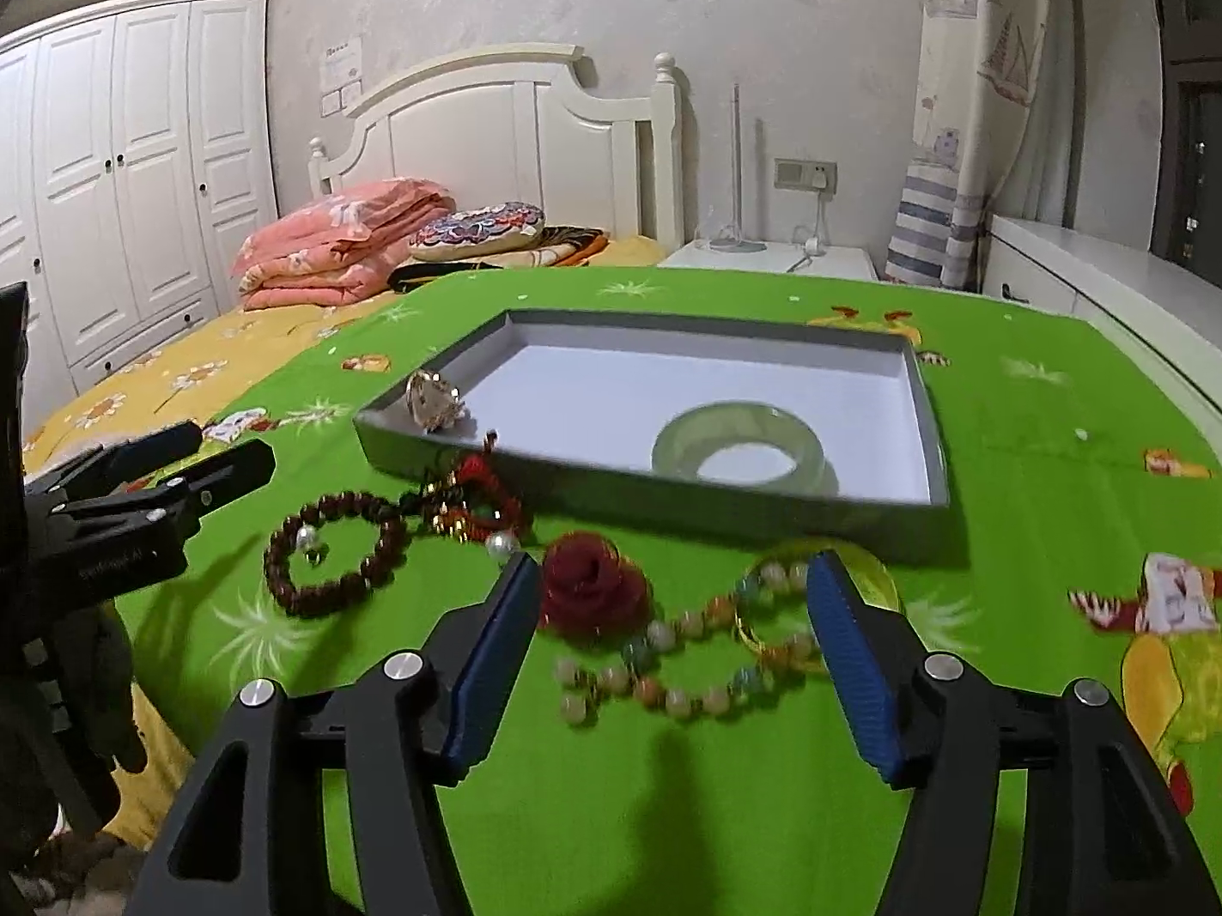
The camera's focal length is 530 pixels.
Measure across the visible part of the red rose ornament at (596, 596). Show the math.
Physical size ≈ 4.1 cm
Opposite edges: (596, 646), (598, 533)
Size in the image = sqrt((598 - 596)^2 + (646 - 533)^2) = 113 px
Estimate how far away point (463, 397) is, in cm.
33.0
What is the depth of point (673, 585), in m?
0.197
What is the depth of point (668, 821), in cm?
11.8
